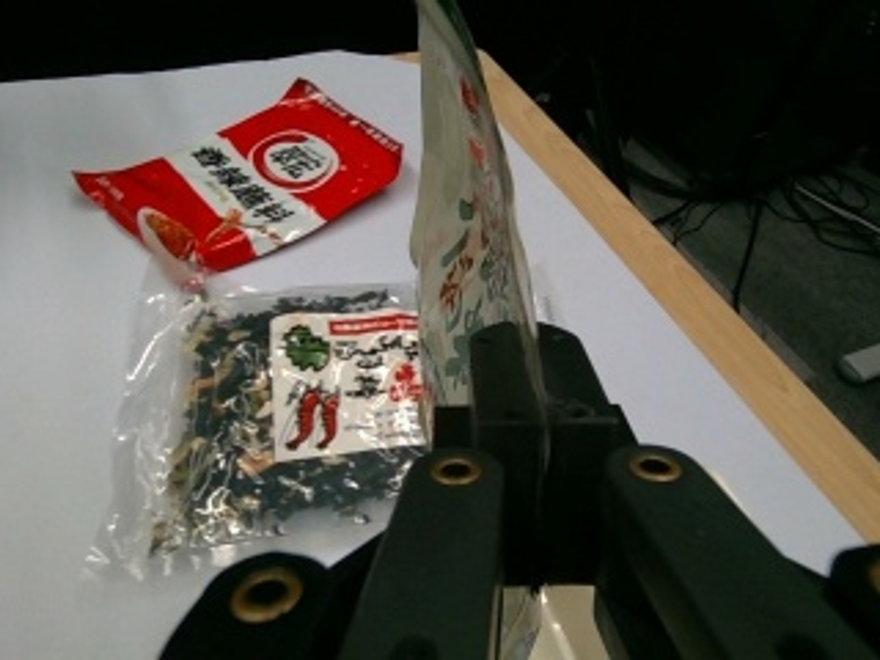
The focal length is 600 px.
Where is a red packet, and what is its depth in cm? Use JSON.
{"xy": [240, 193], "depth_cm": 46.6}
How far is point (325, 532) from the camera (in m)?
0.30
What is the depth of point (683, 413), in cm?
39.4
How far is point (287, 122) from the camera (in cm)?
52.6
